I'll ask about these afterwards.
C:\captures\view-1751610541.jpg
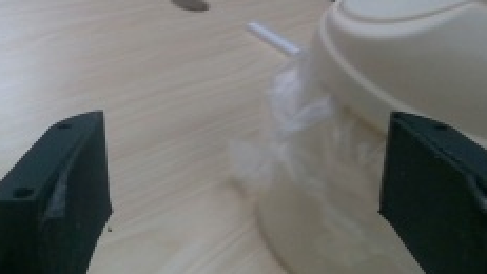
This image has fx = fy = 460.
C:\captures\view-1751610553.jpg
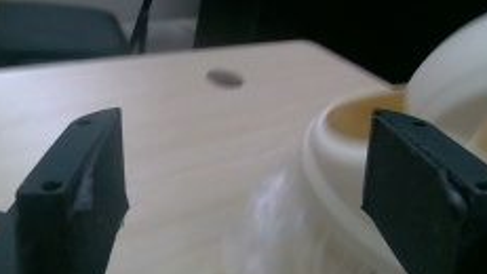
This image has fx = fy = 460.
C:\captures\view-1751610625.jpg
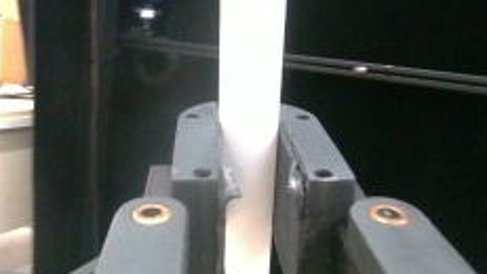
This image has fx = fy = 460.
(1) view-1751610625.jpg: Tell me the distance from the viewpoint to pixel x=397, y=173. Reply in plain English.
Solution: Somewhere near 123.1 centimetres.
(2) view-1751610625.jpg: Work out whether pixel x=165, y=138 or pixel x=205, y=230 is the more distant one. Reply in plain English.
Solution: Pixel x=165, y=138 is the farther one.
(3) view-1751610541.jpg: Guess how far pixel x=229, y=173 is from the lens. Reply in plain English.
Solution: It's roughly 33.8 centimetres from the lens.
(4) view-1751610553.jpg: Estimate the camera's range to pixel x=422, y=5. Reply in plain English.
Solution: About 138.2 centimetres from the camera.
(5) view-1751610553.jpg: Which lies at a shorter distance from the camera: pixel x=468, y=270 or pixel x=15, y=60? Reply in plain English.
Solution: It looks like pixel x=468, y=270 is nearer.
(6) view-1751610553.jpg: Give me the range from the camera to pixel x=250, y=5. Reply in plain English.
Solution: Maybe 175.8 centimetres.
